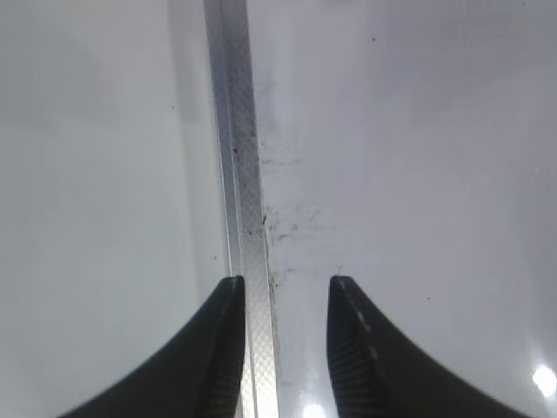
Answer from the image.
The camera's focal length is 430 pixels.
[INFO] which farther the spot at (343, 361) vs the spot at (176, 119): The spot at (176, 119).
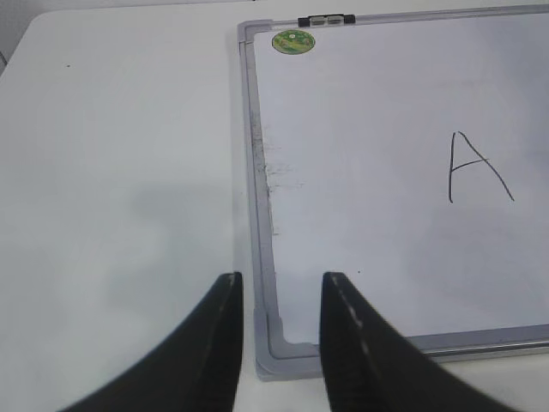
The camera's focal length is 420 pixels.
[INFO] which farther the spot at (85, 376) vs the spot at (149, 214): The spot at (149, 214).
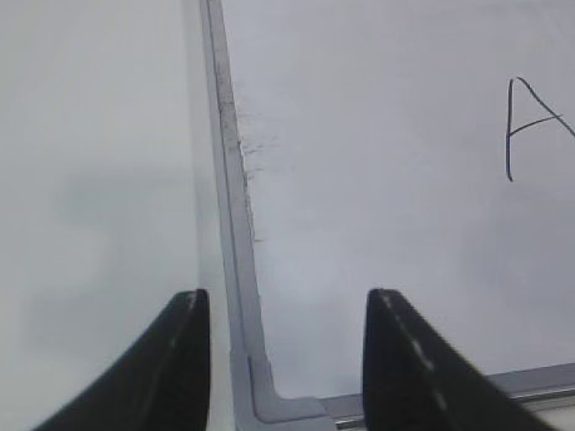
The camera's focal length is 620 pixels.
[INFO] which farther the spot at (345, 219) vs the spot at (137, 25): The spot at (137, 25).
